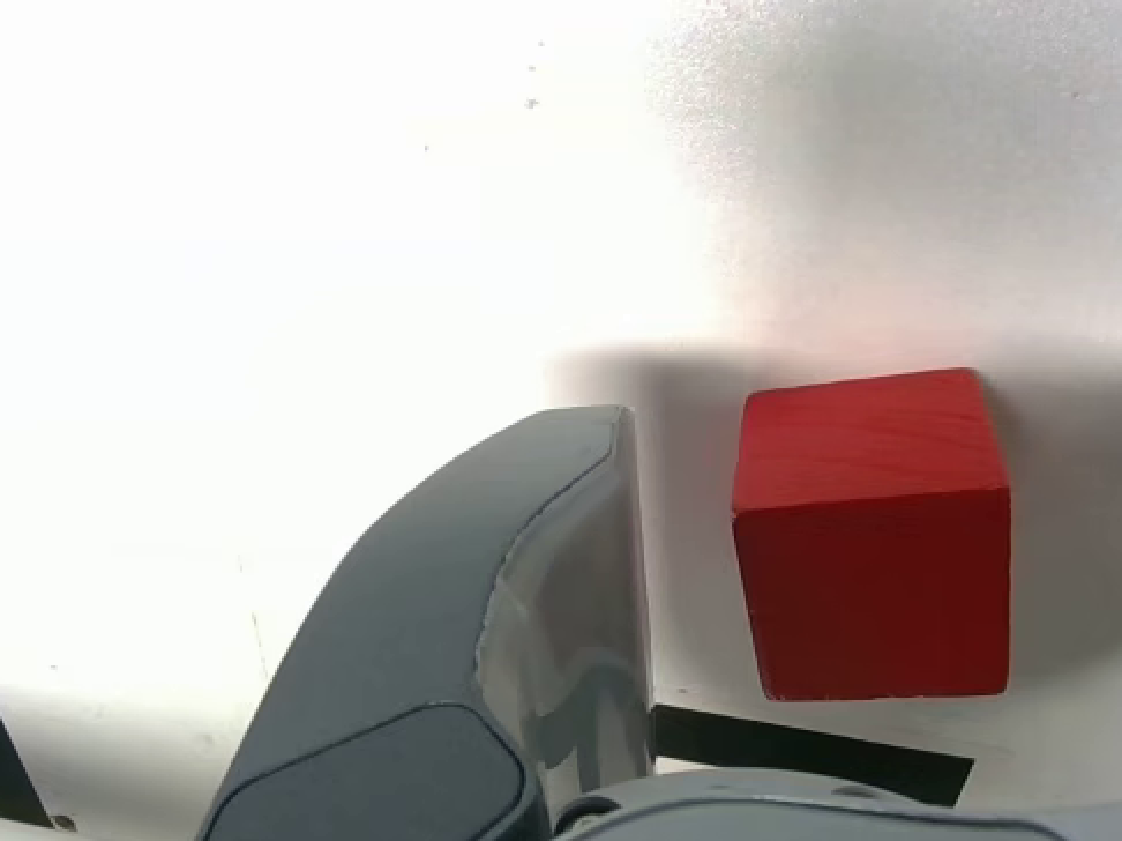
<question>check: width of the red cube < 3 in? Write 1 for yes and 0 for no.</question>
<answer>1</answer>
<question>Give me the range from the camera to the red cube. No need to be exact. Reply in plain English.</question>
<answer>The red cube lies at roughly 5 in from the camera.</answer>
